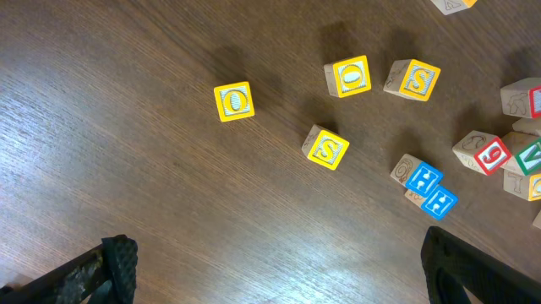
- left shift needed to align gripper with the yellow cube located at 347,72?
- no
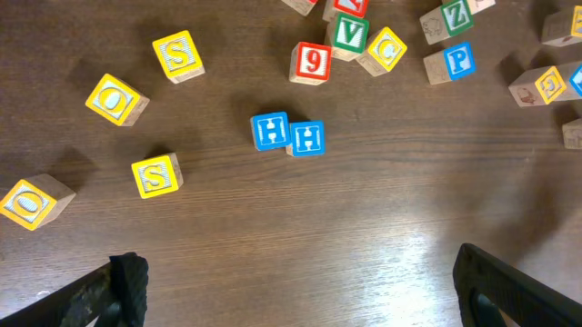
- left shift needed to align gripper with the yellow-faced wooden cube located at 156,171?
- yes
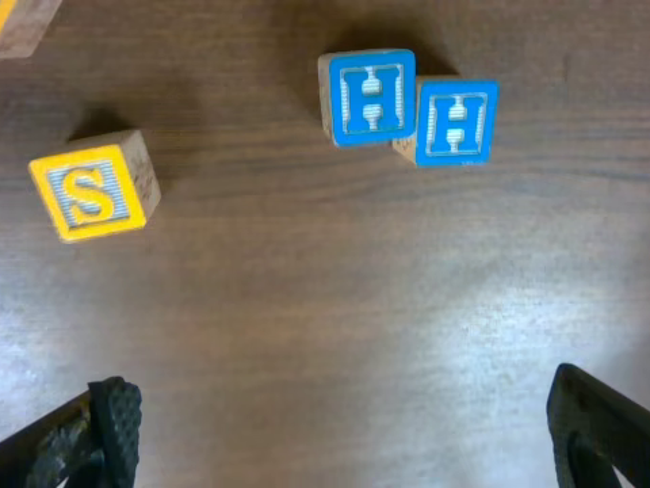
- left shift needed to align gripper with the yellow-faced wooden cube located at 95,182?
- yes
